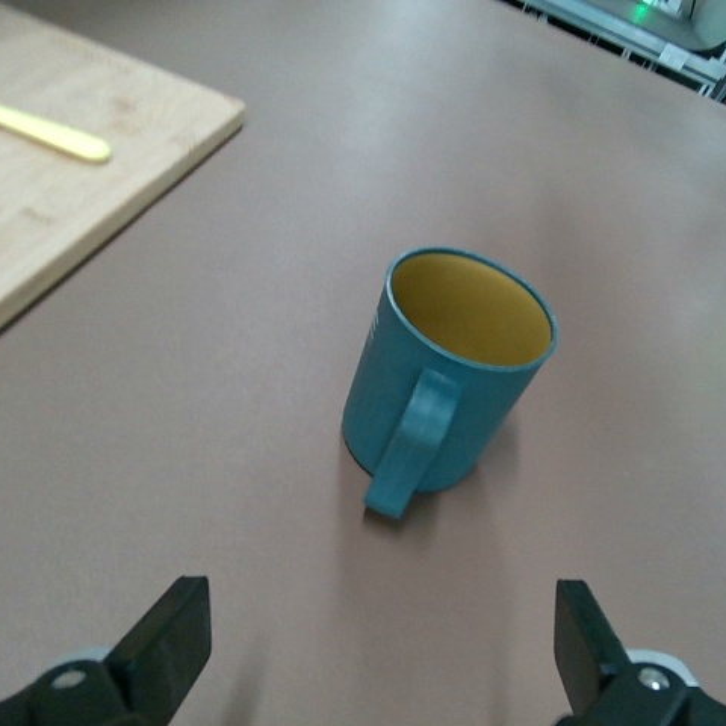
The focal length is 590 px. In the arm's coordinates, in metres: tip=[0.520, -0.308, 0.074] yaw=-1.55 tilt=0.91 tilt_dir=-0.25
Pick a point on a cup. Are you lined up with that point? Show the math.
Cup: at (448, 378)
Where the gripper would land if it went straight down: (328, 679)
Gap right in the picture ≈ 0.024 m
Gap up in the picture ≈ 0.090 m
Picture right, in the arm's axes = (cos(yaw), sin(yaw)) = (cos(-1.55), sin(-1.55)) = (0.021, -1.000)
Picture up, in the arm's axes = (-sin(yaw), cos(yaw)) = (1.000, 0.021)
Move = gap right * picture right + gap up * picture up = 0.024 * (0.021, -1.000) + 0.090 * (1.000, 0.021) = (0.091, -0.022) m
Goal = tip + move = (0.520, -0.308) + (0.091, -0.022) = (0.611, -0.330) m
Distance to move = sqrt(0.091^2 + (-0.022)^2) = 0.094 m
Lined up (within 0.02 m)? 0.094 >= 0.02, so no
